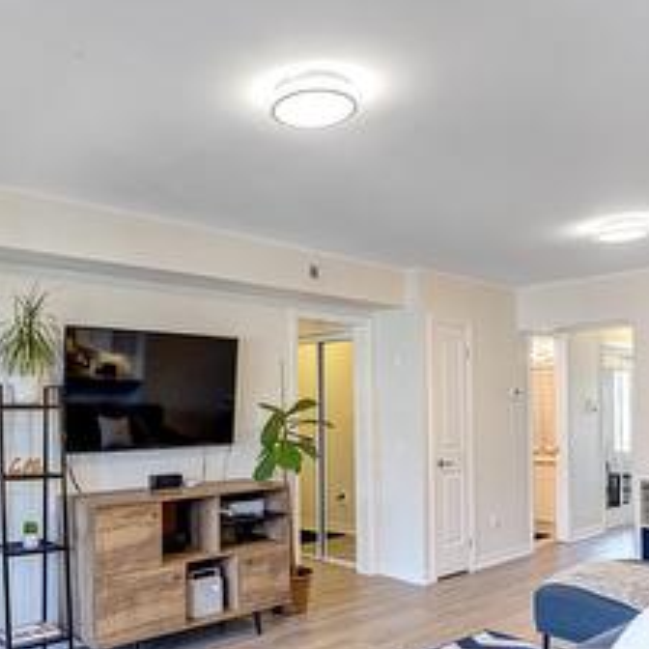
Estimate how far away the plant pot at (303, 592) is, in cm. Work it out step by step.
Edge pixels: (303, 564), (296, 613)
Physical size: about 31.7 cm
Apparent size = sqrt((303 - 296)^2 + (613 - 564)^2) = 49 px
Focal length: about 710 px
Depth = focal length * physical size / apparent size = 710 * 31.7 / 49 = 459.3 cm
